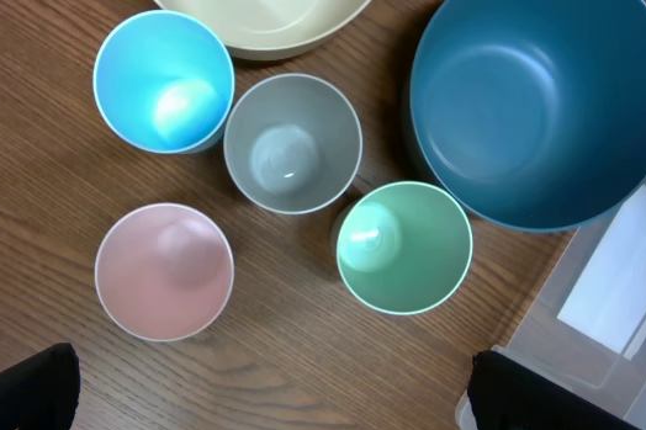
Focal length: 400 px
Compared with the jaws, the pink cup at (165, 269) is off to the left.
Compared with the jaws, the light blue cup at (162, 74) is off to the left.
Compared with the jaws, the blue bowl at (540, 78) is off to the right.
Compared with the jaws, the green cup at (401, 235) is off to the right.
